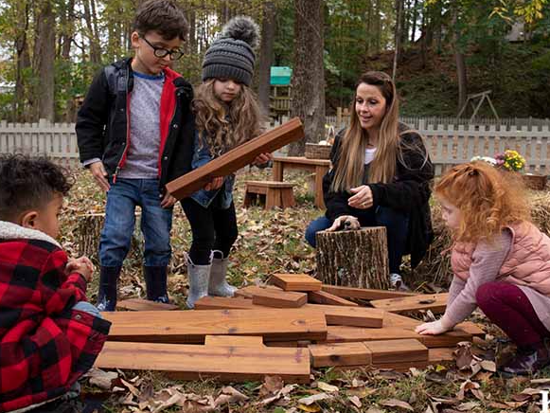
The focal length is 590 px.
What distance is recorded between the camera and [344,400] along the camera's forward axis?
2.74 meters

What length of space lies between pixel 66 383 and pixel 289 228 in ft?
14.1

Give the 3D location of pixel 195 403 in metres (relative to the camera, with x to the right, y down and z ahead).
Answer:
(-0.36, 0.88, 2.67)

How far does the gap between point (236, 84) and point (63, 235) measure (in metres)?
3.19

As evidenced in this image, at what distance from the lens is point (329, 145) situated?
842cm

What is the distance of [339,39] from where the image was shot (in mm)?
29850

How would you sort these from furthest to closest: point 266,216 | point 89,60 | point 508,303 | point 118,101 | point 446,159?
point 89,60
point 446,159
point 266,216
point 118,101
point 508,303

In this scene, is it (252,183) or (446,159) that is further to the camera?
(446,159)

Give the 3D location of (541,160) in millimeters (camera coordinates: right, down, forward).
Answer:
(5773, -993, 12601)

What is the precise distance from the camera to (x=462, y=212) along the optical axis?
304cm

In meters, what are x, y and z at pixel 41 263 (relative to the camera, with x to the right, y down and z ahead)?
(-0.90, 0.22, 2.29)

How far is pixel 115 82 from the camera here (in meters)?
3.67

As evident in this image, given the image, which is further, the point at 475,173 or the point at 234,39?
the point at 234,39

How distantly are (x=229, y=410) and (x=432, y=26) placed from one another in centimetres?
3058

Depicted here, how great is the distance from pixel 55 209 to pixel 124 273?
259cm

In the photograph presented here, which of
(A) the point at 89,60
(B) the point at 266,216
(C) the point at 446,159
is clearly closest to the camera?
(B) the point at 266,216

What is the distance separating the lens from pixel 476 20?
23.1m

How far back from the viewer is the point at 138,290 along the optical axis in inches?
182

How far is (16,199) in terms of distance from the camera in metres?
2.36

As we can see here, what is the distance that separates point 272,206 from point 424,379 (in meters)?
5.13

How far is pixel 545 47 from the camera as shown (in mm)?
27739

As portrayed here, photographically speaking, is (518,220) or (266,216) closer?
(518,220)

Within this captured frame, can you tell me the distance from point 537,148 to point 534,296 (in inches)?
422
